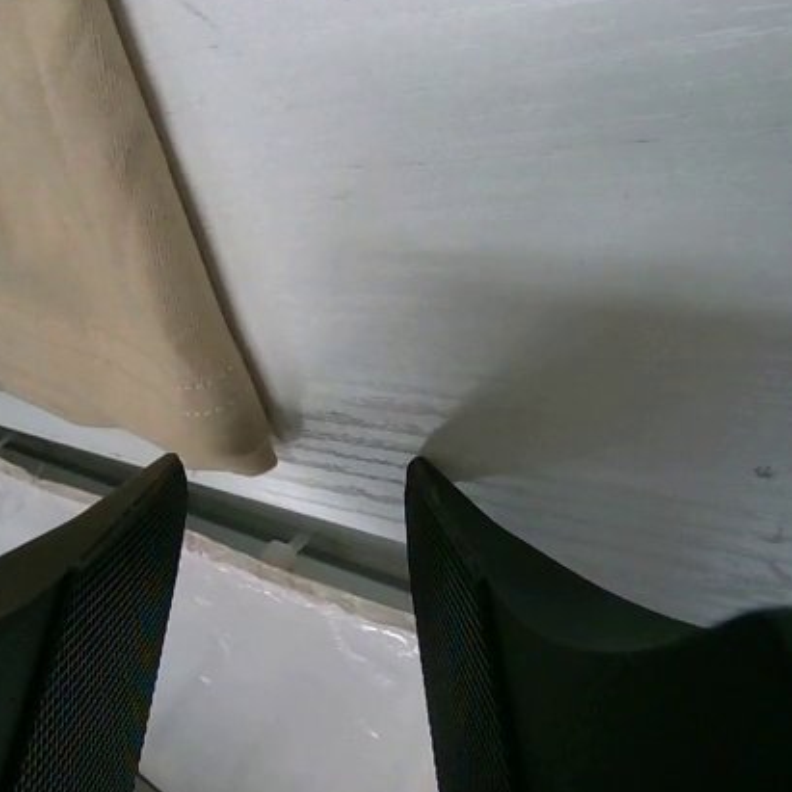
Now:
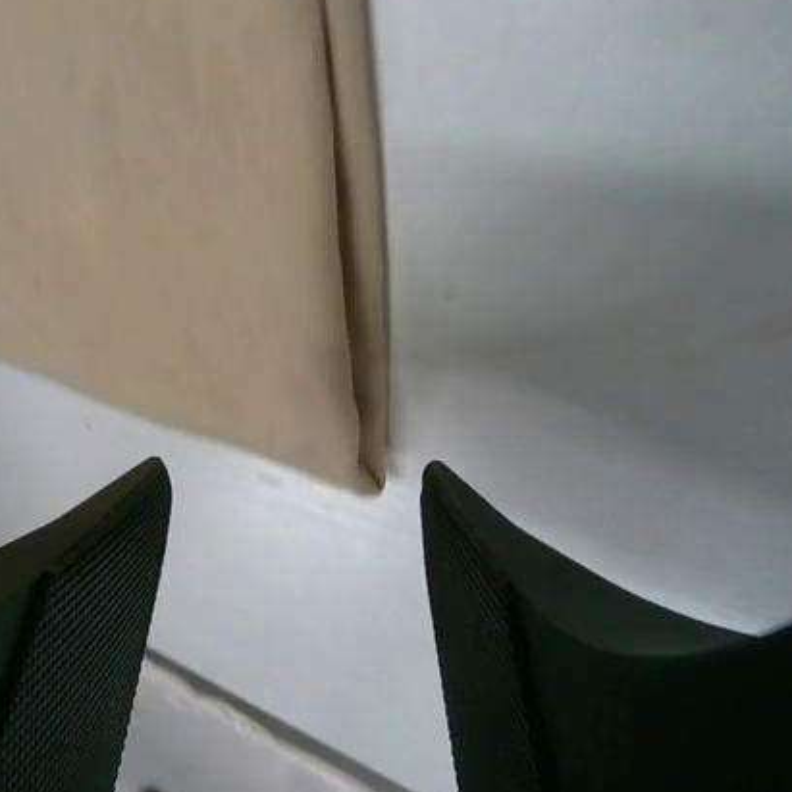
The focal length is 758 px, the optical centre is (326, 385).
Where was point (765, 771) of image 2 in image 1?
on the gripper
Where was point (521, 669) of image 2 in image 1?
on the gripper
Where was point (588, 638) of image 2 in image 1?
on the gripper
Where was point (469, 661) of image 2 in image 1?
on the gripper
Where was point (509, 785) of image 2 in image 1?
on the gripper
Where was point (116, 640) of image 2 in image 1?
on the gripper
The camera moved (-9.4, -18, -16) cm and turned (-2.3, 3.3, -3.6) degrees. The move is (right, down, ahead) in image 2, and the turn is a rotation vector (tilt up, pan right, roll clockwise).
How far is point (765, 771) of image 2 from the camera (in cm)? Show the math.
In image 1: it moves with the camera, so can't triangulate
Depth: about 4.0 cm
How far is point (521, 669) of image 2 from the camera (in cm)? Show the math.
In image 1: it moves with the camera, so can't triangulate
Depth: about 7.4 cm
